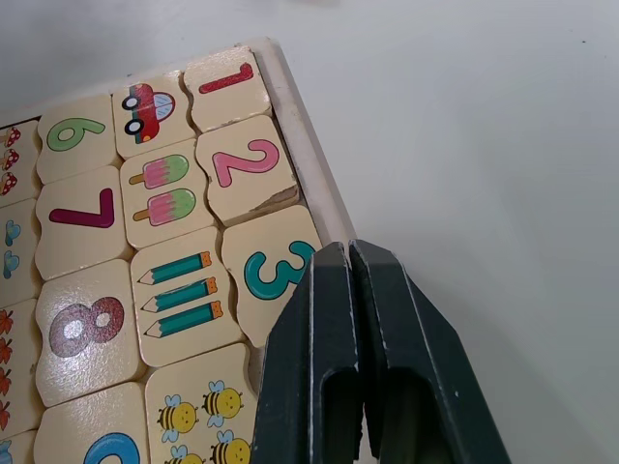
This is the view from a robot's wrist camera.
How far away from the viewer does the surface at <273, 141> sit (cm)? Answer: 12.2
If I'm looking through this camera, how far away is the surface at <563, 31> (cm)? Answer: 13.7
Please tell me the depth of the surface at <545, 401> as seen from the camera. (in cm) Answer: 8.9
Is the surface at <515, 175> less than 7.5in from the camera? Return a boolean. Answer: True
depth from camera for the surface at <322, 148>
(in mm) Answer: 124
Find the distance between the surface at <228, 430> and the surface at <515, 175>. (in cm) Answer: 10.9
